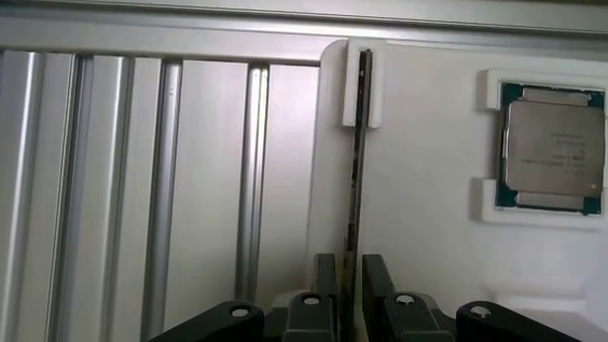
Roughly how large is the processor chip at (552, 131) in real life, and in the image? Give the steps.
Physical span ≈ 5.0 cm
Edge pixels: (549, 209), (555, 89)
Span in pixels = √((555 - 549)² + (209 - 89)²) = 120 px
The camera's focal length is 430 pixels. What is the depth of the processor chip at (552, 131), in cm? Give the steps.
Distance from the camera = focal length · physical span / span in pixels = 430 · 5.0 / 120 = 17.9 cm
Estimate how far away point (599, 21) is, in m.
0.202
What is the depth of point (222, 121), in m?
0.191
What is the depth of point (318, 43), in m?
0.194
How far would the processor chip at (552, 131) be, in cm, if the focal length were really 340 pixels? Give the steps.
Distance from the camera = focal length · physical span / span in pixels = 340 · 5.0 / 120 = 14.2 cm
